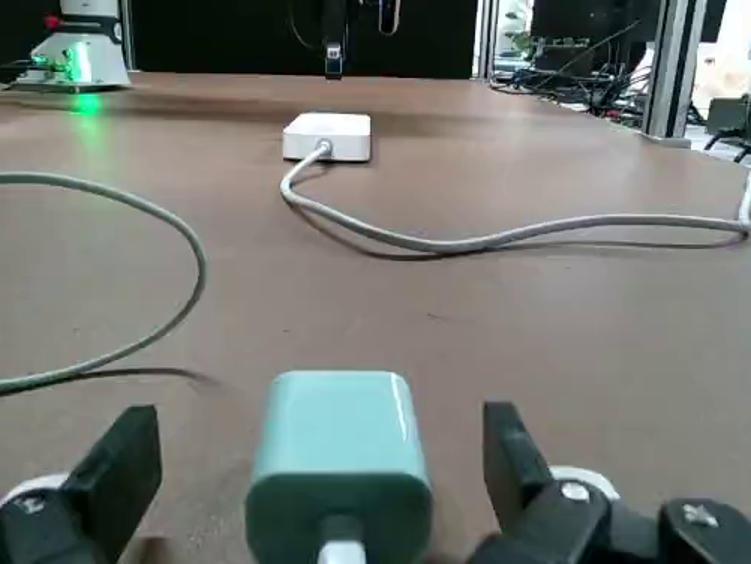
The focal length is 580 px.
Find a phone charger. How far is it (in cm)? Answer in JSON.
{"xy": [330, 444], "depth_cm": 13.8}
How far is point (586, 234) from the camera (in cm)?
37.8
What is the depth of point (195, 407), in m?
0.192
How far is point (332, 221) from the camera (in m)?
0.391
